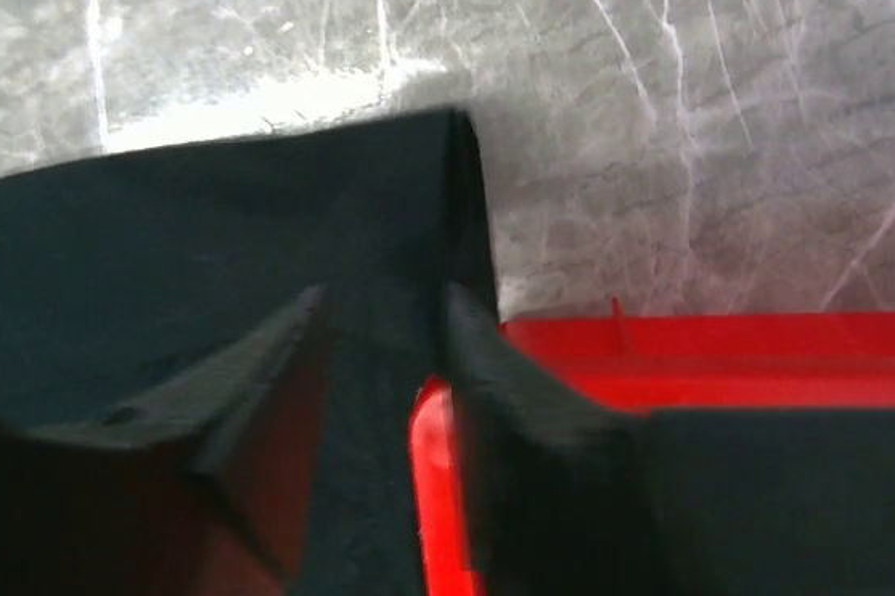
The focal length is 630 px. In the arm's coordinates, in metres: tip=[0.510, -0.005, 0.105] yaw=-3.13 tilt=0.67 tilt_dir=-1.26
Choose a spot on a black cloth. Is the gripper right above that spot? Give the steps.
Black cloth: pixel (49, 293)
Where the gripper would land: (447, 217)
Offset right in the picture ≈ -0.178 m
Offset up in the picture ≈ -0.044 m
Picture right, in the arm's axes = (cos(yaw), sin(yaw)) = (cos(-3.13), sin(-3.13)) = (-1.000, -0.012)
Picture up, in the arm's axes = (-sin(yaw), cos(yaw)) = (0.012, -1.000)
Move = offset right × picture right + offset up × picture up = -0.178 × (-1.000, -0.012) + (-0.044) × (0.012, -1.000) = (0.177, 0.046) m
New position = tip + move = (0.510, -0.005) + (0.177, 0.046) = (0.687, 0.041) m
Distance to move = √(0.177² + 0.046²) = 0.183 m
Lined up (within 0.02 m)? 0.183 ≥ 0.02, so no
